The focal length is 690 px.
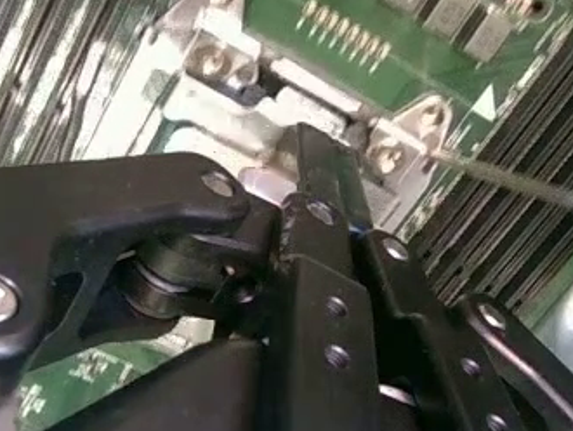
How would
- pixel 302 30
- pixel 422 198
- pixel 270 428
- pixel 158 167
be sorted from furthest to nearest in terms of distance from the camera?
1. pixel 422 198
2. pixel 302 30
3. pixel 158 167
4. pixel 270 428

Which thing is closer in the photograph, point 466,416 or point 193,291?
point 466,416

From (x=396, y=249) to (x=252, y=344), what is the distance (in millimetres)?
53

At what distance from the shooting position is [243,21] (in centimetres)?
15.0

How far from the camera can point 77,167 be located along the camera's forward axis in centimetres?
9.6

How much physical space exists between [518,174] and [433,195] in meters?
0.021

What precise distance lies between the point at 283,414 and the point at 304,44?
0.102 metres

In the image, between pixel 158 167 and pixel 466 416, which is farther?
pixel 158 167

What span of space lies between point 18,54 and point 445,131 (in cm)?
9.9

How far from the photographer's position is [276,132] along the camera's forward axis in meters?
0.156

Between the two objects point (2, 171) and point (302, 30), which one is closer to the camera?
point (2, 171)

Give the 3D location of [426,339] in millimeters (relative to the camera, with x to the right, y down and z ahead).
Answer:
(20, 18, 99)

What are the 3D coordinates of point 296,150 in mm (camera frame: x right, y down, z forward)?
(2, -14, 153)

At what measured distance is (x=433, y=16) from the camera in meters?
0.146

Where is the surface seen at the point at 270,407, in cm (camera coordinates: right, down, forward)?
(-0.2, 2.1, 7.4)

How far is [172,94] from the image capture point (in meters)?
0.151

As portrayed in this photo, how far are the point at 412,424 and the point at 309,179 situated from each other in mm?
65

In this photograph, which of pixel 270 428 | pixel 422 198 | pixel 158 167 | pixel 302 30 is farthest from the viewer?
pixel 422 198

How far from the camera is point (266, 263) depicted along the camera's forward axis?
0.114m

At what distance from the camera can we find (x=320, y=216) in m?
0.128

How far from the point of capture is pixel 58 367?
0.192 meters

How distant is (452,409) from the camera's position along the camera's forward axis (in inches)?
3.38

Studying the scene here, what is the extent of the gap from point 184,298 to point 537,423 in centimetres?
5.8
